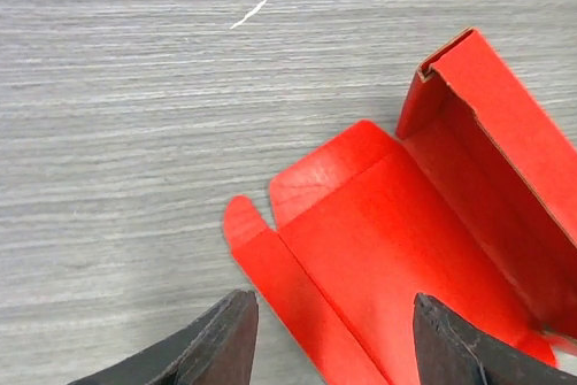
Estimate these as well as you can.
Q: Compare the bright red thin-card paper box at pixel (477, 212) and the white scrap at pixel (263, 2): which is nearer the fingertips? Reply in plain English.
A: Out of the bright red thin-card paper box and the white scrap at pixel (263, 2), the TCP is closer to the bright red thin-card paper box.
